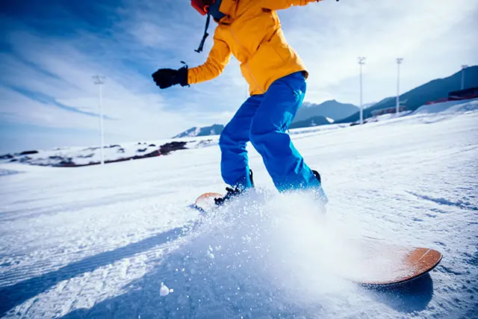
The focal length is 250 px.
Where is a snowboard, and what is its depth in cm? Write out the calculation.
Position in the image: (366, 255)
Opposite edges: (196, 206), (429, 271)
Apparent span = √((429 - 196)² + (271 - 206)²) = 242 px
Actual span ≈ 135.0 cm
Depth = focal length × actual span / apparent span = 250 × 135.0 / 242 = 139.5 cm
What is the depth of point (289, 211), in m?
1.813
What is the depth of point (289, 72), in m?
2.069
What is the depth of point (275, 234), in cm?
165.4
